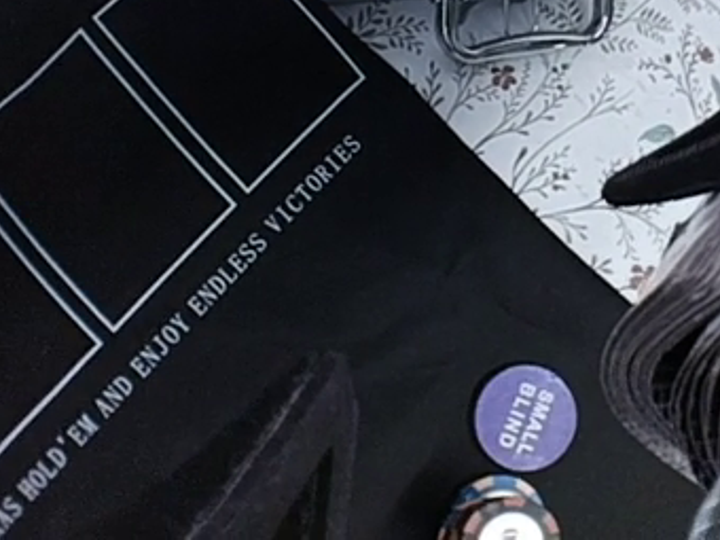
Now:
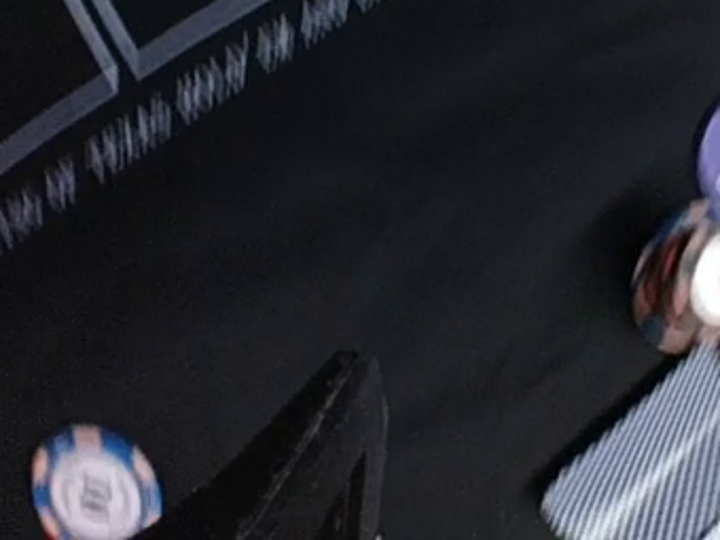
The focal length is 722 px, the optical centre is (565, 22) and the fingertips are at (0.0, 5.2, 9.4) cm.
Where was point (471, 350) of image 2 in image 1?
out of view
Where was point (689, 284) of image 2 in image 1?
out of view
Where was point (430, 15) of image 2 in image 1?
[201, 368]
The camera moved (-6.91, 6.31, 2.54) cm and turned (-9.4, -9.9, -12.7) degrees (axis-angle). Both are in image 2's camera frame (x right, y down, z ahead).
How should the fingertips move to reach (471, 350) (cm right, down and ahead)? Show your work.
Same point in image 1: out of view, so can't triangulate
Depth by eye ≈ 20.9 cm
Right of the camera ≈ -2.9 cm
Down from the camera ≈ 10.3 cm
From the fingertips = (right, down, depth) - fingertips = (-2.9, 10.3, 20.9) - (0.0, 5.2, 9.4) = (-2.9, 5.1, 11.5) cm
If I closed now, would that point be between the fingertips? no
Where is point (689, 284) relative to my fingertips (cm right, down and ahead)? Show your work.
Same point in image 1: out of view, so can't triangulate
Depth by eye ≈ 21.3 cm
Right of the camera ≈ 3.9 cm
Down from the camera ≈ 8.2 cm
From the fingertips = (right, down, depth) - fingertips = (3.9, 8.2, 21.3) - (0.0, 5.2, 9.4) = (3.9, 3.0, 11.9) cm
If I closed now, would that point be between the fingertips? no
